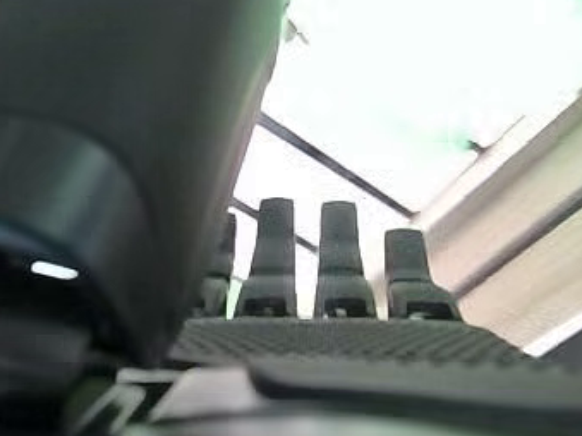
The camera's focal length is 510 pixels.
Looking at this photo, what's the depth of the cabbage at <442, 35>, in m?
Depth: 0.311m.
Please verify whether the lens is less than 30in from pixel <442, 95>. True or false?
true
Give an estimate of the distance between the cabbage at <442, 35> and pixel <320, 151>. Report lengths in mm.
Somewhere around 114mm.
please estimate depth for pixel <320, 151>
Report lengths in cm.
Roughly 37.1cm from the viewpoint.
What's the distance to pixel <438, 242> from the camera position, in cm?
40.1cm from the camera.
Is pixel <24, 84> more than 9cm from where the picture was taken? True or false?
false
